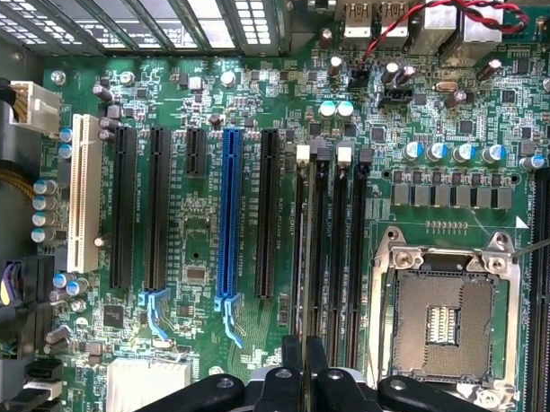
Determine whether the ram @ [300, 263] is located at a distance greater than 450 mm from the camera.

No

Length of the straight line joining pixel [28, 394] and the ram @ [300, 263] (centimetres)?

16.7

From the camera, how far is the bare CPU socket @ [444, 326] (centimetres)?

18.6

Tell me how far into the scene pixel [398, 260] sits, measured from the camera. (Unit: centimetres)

18.5

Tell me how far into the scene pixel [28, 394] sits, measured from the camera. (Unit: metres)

0.190

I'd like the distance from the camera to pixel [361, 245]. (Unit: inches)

7.4

